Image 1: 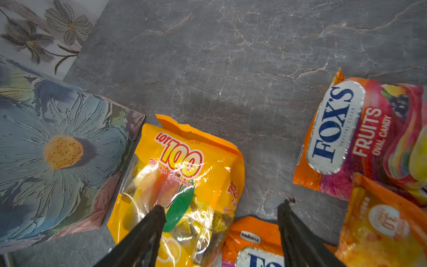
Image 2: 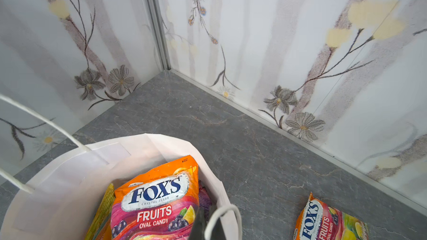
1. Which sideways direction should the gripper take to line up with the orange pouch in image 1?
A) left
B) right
B
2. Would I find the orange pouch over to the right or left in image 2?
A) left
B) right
B
